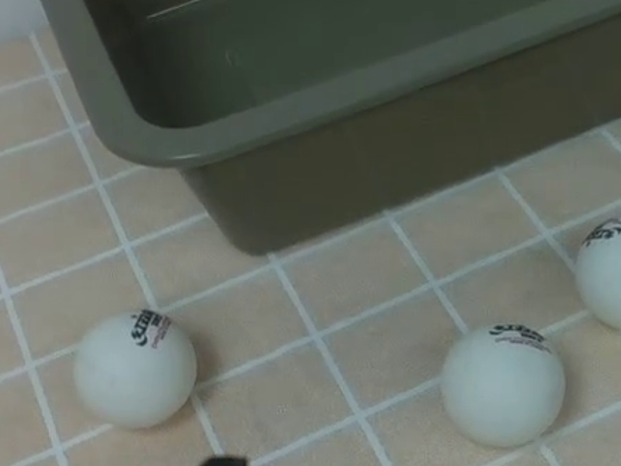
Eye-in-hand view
<question>depth of pixel (136, 209)
[inches] A rough figure will do. Answer in JSON.</question>
<answer>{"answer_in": 20}</answer>
<question>how far pixel (105, 253) from pixel (288, 189)
[inches] A rough figure will do. Answer in JSON.</question>
<answer>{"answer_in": 4}</answer>
<question>So is pixel (20, 24) further from the camera than 10 inches, would you say? Answer in JSON.</question>
<answer>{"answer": true}</answer>
<question>please estimate depth for pixel (544, 360)
[inches] A rough figure will do. Answer in JSON.</question>
<answer>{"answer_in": 16}</answer>
